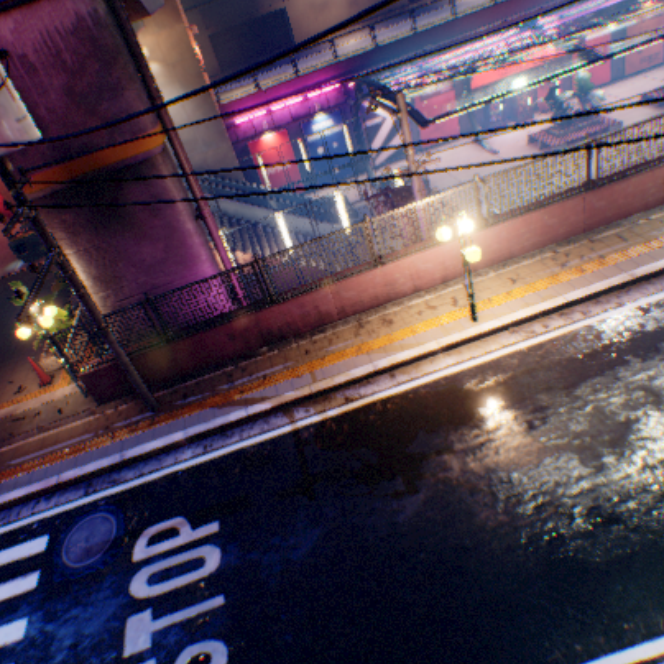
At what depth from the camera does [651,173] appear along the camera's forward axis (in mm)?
12146

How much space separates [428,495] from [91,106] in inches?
379

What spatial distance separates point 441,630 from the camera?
7130mm

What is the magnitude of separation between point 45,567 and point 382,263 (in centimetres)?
883

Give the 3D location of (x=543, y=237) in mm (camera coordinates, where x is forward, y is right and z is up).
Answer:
(12434, 4800, 2231)

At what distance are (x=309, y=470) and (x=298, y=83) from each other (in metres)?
27.3

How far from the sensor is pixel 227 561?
28.1 ft

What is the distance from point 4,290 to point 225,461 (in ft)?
47.0

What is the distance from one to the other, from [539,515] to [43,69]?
11.5m

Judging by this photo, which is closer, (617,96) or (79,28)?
(79,28)

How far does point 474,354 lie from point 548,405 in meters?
1.81

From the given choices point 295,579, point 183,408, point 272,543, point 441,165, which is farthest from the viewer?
point 441,165

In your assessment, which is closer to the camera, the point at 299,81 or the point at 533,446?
the point at 533,446

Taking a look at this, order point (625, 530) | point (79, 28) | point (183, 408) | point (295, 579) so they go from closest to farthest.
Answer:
point (625, 530) → point (295, 579) → point (79, 28) → point (183, 408)

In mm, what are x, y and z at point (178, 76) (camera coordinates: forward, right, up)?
(25013, -7761, 12859)

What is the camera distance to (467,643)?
22.8ft

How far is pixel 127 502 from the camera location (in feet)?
32.9

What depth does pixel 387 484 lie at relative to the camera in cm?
898

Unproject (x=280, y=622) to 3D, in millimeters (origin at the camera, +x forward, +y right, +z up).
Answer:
(7660, -772, -4055)

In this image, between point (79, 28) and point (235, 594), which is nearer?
point (235, 594)

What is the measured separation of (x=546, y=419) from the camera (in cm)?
921

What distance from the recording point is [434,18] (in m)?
38.0

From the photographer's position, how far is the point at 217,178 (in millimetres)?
27856
